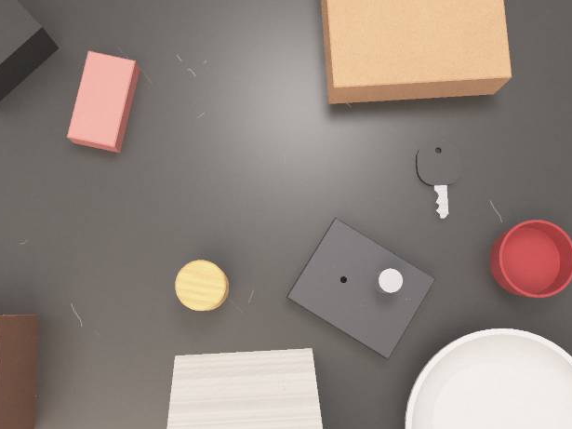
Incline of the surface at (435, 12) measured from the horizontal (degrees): 0
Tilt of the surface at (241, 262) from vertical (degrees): 90
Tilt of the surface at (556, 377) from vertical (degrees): 47
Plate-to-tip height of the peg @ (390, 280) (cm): 2
